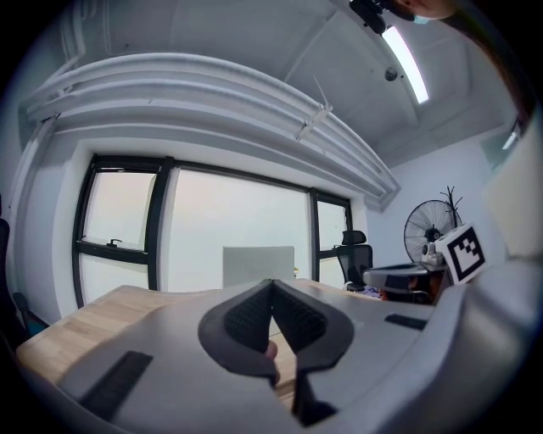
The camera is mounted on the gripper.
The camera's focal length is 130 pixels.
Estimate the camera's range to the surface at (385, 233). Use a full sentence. Along the camera's viewing axis, the surface at (385, 233) is 218.0 cm out.
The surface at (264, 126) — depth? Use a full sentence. Relative to the camera, the surface at (264, 126) sits at a depth of 100.1 cm.
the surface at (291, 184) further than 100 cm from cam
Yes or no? yes
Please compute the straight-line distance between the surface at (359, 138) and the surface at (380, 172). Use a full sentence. The surface at (380, 172) lies at a distance from the surface at (359, 138) of about 101.9 cm.
